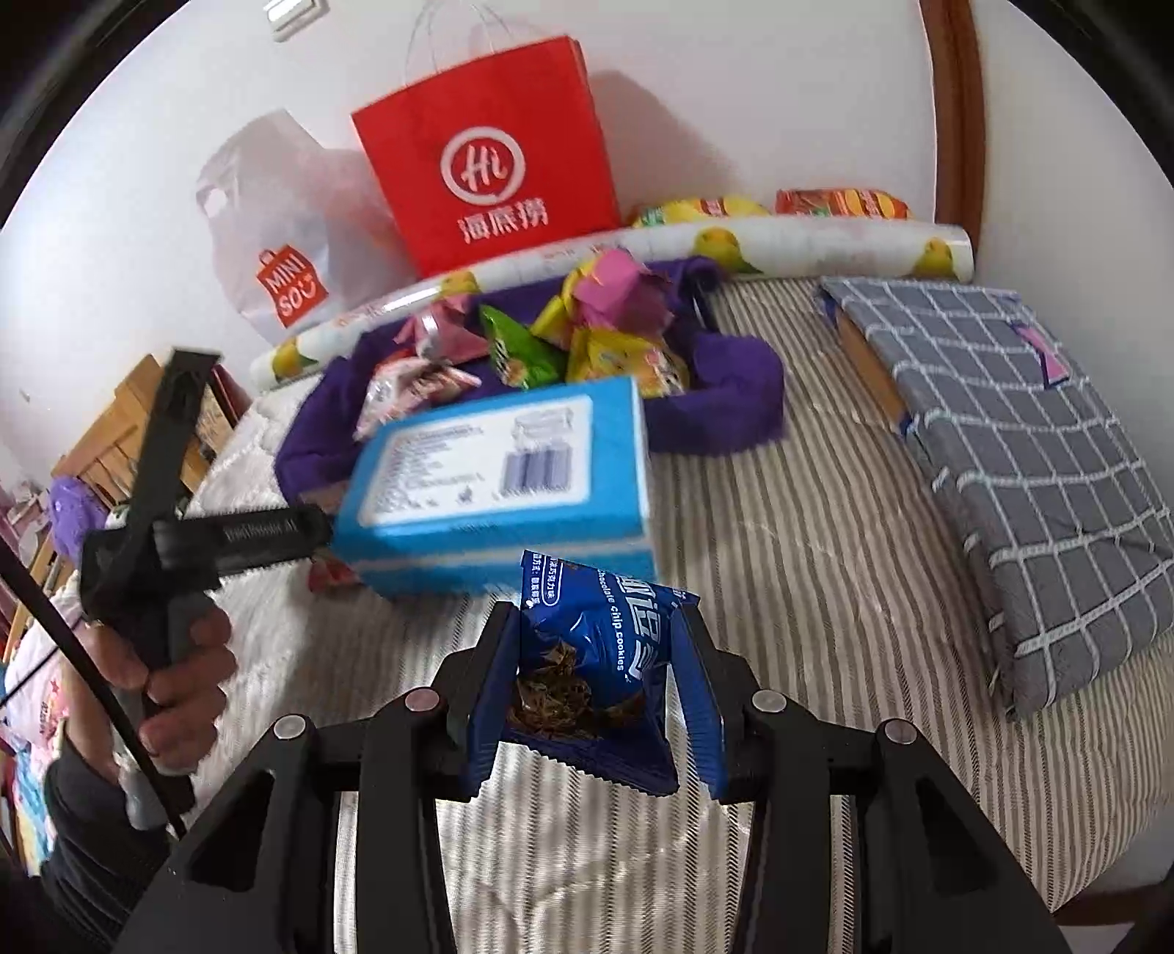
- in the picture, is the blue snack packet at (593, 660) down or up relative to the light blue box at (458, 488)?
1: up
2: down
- 2
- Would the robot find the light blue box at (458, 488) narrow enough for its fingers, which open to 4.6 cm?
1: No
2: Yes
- 1
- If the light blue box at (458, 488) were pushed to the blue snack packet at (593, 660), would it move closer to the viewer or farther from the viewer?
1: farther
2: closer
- 2
